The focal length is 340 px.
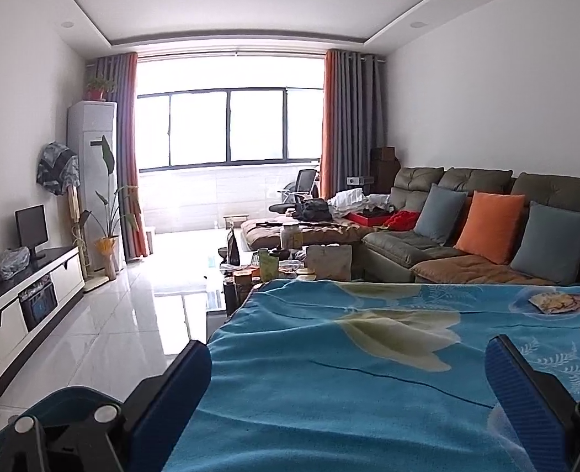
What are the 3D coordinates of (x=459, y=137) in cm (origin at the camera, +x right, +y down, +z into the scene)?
(130.0, -78.5, 234.5)

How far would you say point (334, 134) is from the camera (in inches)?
137.76

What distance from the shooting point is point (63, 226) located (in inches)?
102.98

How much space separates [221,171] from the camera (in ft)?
13.801

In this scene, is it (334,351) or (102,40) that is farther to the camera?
(102,40)

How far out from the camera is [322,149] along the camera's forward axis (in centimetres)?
360.4

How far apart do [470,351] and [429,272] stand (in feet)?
4.162

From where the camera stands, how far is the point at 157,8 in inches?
87.06

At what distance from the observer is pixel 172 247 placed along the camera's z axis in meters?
3.934

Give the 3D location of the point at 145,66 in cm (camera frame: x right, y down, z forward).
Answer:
(-184.3, -202.6, 350.5)

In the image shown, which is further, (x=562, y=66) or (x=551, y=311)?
(x=562, y=66)

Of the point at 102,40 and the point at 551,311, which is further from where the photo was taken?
the point at 102,40

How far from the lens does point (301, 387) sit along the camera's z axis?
0.258 metres

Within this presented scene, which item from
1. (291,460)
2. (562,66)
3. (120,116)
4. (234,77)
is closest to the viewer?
(291,460)

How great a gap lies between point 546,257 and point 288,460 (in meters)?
1.485

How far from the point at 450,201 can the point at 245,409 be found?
2048mm

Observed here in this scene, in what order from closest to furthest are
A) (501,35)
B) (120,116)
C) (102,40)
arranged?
(501,35) < (102,40) < (120,116)

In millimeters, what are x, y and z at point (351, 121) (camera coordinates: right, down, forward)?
(633, -1243, 3490)

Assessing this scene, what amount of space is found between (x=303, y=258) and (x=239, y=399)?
0.937 m

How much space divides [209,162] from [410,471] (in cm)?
423.1

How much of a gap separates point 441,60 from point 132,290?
326.5cm

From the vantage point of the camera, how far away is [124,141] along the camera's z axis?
124.68 inches

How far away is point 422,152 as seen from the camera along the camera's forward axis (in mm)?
2895
